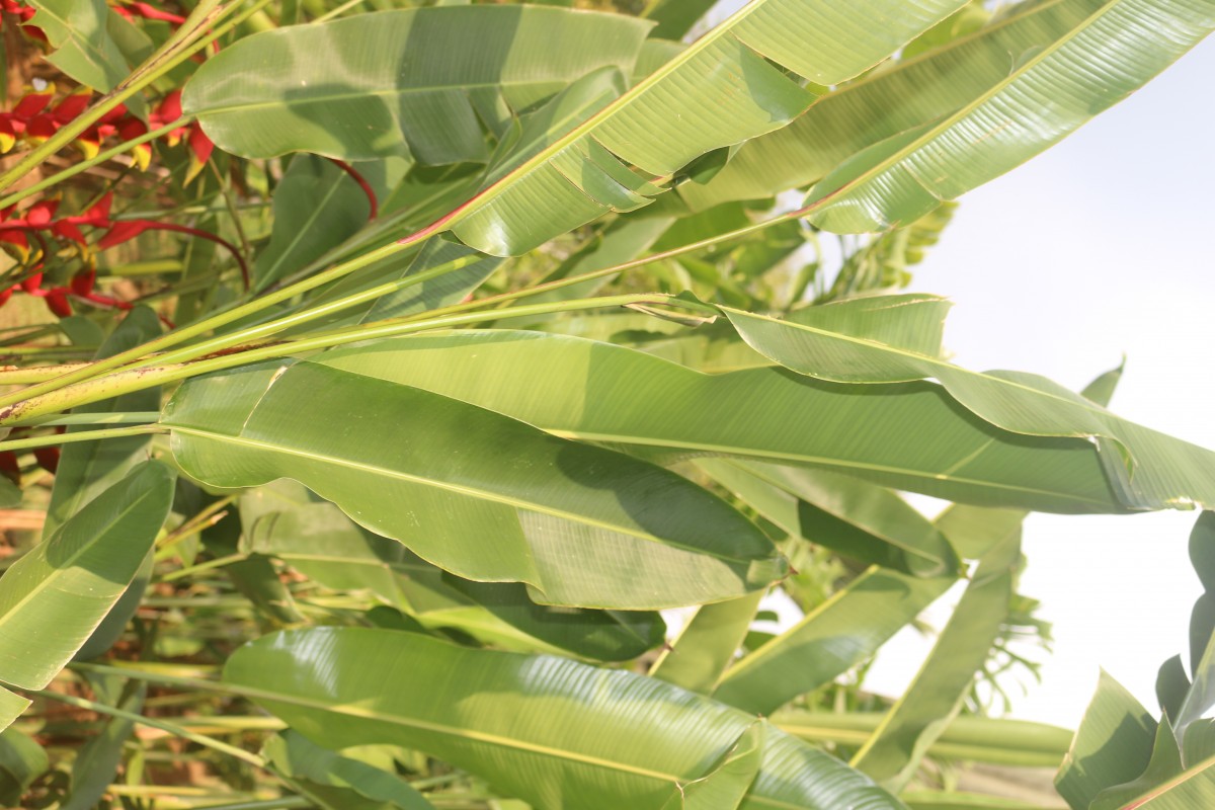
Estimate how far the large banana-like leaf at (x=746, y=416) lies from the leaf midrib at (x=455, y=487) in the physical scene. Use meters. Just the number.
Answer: 0.34
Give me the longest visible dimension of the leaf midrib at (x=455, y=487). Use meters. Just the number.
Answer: 0.65
